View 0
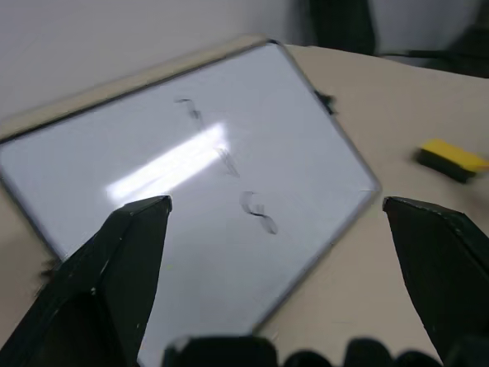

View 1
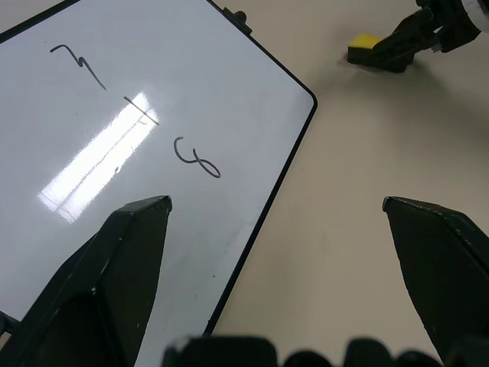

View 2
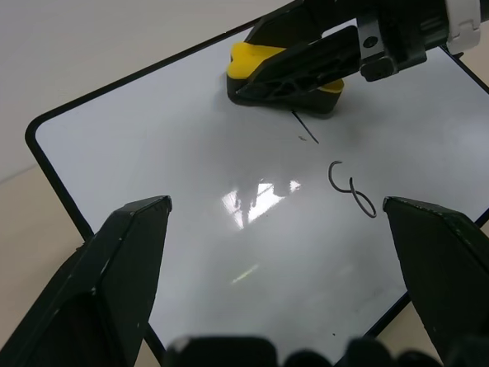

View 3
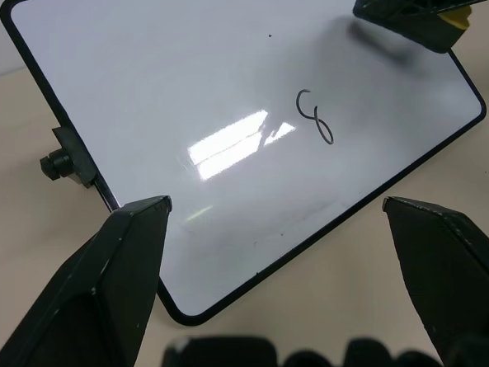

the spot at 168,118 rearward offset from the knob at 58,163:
0.024 meters
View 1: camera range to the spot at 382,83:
0.346 meters
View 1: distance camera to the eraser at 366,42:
0.340 meters
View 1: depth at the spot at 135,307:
0.074 meters
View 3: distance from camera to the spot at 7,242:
0.183 meters
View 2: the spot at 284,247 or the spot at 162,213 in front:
The spot at 162,213
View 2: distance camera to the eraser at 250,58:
0.184 meters
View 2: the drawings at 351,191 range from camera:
0.195 meters
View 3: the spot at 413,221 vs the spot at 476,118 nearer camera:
The spot at 413,221
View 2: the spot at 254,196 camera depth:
0.186 meters
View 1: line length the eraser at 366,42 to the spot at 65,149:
0.309 meters
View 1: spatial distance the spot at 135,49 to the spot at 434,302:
0.238 meters
